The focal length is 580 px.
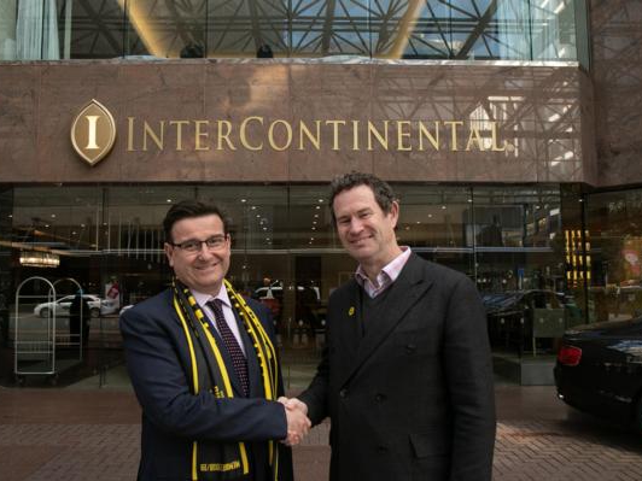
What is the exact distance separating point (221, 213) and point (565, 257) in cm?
920

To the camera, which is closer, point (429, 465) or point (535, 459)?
point (429, 465)

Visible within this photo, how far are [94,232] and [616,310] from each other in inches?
362

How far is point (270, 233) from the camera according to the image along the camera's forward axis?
31.2 ft

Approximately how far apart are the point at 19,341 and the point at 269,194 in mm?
4808

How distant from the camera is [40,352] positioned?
9.44 meters

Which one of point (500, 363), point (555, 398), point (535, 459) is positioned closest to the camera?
point (535, 459)

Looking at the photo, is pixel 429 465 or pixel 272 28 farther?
pixel 272 28

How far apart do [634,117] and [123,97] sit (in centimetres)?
825

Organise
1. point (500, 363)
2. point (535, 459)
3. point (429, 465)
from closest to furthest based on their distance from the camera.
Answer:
point (429, 465) < point (535, 459) < point (500, 363)

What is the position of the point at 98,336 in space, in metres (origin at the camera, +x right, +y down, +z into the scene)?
(-3.77, 1.63, 9.77)

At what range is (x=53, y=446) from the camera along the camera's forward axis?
5890 millimetres

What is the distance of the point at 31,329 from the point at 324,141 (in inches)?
226

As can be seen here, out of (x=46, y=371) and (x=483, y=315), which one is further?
(x=46, y=371)

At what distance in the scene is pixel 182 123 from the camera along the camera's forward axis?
8.96 m

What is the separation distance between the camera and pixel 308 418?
2253 mm

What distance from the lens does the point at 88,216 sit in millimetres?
9478

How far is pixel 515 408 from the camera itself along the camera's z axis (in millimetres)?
7841

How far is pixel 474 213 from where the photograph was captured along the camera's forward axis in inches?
383

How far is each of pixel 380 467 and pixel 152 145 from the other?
306 inches

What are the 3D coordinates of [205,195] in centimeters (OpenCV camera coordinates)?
(-186, -72, 935)

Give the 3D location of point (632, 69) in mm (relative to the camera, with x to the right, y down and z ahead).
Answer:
(5170, -2842, 9797)

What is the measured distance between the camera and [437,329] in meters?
2.06
